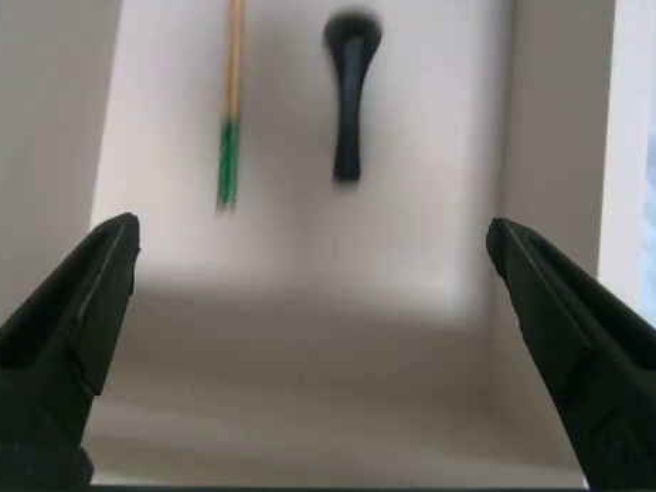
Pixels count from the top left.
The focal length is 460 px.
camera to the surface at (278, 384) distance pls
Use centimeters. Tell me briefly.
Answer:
Maybe 36cm.
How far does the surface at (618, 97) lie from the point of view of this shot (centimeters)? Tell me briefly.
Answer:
Somewhere near 28cm.
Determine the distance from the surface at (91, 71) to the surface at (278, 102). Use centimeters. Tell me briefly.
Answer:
About 15cm apart.
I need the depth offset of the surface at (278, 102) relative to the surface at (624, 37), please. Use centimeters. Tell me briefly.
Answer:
Depth difference is 12cm.
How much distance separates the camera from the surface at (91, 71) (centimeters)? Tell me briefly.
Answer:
The camera is 34cm from the surface at (91, 71).
